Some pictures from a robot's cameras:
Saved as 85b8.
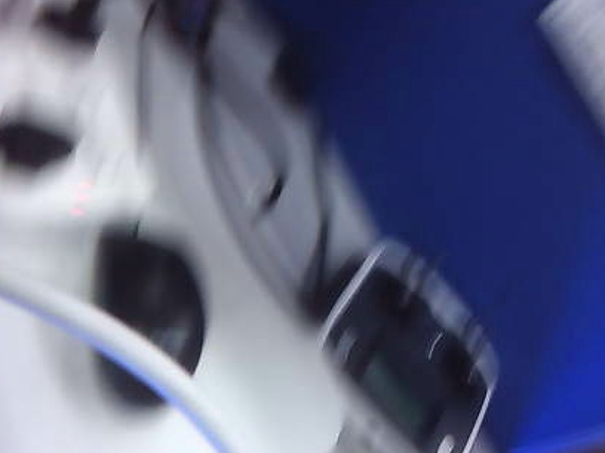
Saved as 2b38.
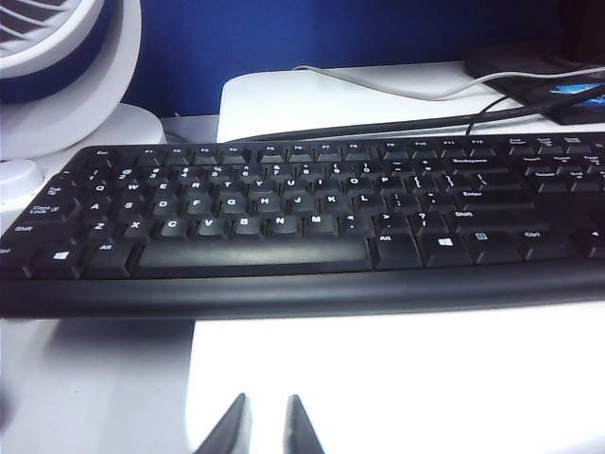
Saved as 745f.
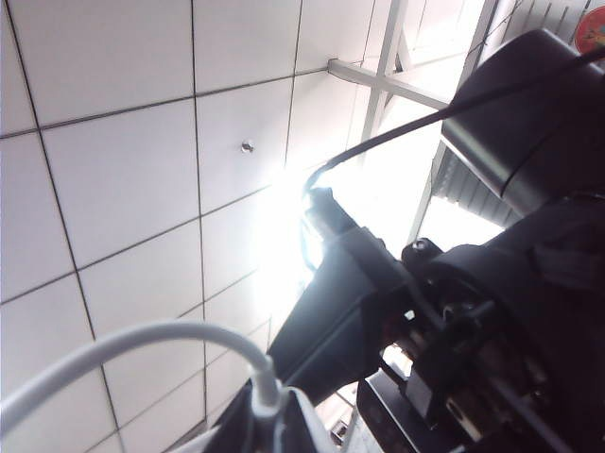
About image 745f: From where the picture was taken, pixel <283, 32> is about 57.3 in away.
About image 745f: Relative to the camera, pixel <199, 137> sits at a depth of 55.8 in.
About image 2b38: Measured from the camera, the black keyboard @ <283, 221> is 8.5 in away.
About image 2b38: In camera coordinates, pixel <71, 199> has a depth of 9.1 in.
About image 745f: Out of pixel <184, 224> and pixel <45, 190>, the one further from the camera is pixel <184, 224>.
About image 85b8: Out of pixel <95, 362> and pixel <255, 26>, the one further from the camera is pixel <255, 26>.
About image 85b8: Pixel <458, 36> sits 22.4 in from the camera.
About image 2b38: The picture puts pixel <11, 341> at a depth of 9.3 in.
